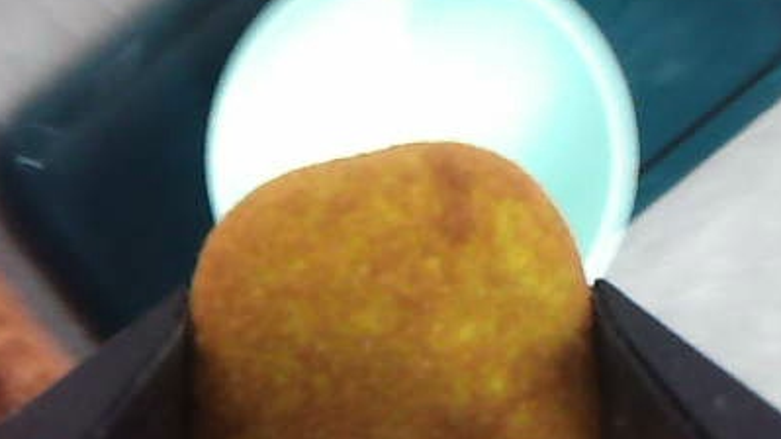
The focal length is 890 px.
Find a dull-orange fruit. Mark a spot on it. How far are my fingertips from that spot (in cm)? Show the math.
Where the fingertips would meet: at (403, 311), depth ≈ 12.3 cm
Dull-orange fruit: at (396, 400), depth ≈ 10.0 cm
Ahead = object depth - fingertip depth = 10.0 - 12.3 = -2.3 cm
Right of the fingertips ≈ -0.1 cm
Down from the fingertips ≈ 0.5 cm
Straight-line distance = sqrt(ahead^2 + right^2 + down^2) = sqrt((-2.3)^2 + (-0.1)^2 + 0.5^2) = 2.4 cm
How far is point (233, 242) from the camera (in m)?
0.113
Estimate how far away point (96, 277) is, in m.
0.296
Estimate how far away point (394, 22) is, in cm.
28.2
